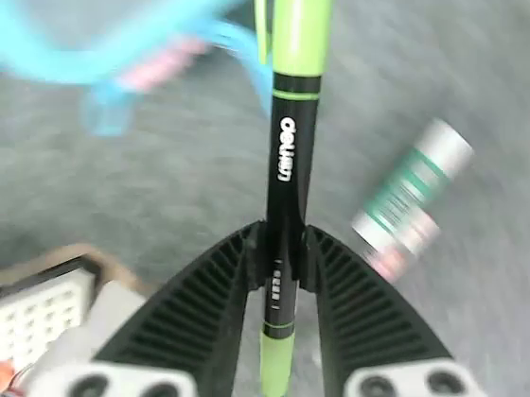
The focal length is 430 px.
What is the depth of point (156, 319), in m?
0.090
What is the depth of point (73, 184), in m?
0.232
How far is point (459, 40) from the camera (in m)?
0.247
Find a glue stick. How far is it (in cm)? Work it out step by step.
Position in the image: (442, 151)
Opposite edges: (368, 242), (457, 132)
Size in pixels = √((457 − 368)² + (242 − 132)²) = 141 px
Actual size ≈ 8.6 cm
Distance from the camera = focal length × actual size ÷ size in pixels = 430 × 8.6 ÷ 141 = 26.2 cm
